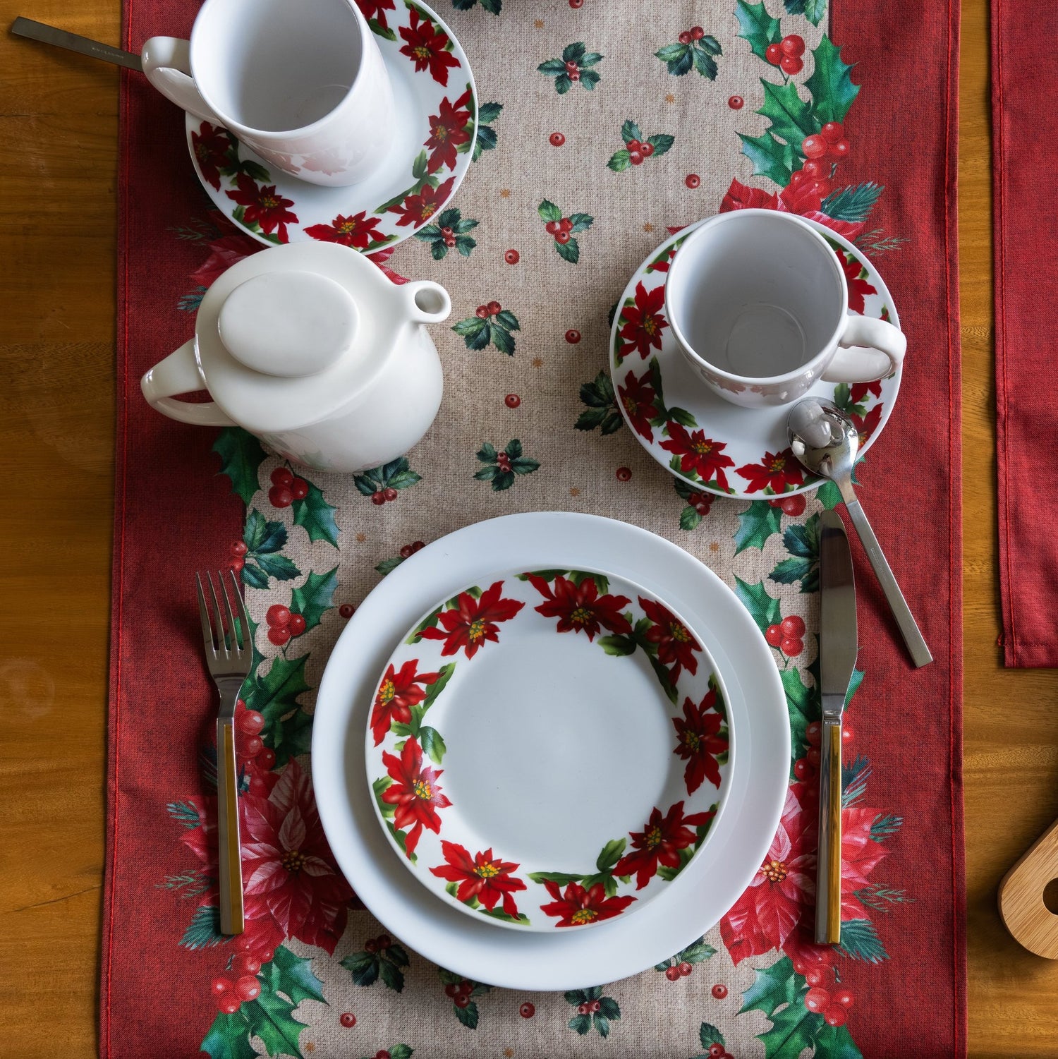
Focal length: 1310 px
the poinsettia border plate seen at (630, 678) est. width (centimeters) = 19.8
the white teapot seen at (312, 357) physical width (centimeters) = 13.7
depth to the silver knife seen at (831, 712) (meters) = 0.724
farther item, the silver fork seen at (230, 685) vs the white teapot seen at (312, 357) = silver fork
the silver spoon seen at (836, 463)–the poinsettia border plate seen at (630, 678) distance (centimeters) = 16.1
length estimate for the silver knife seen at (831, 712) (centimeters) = 23.8
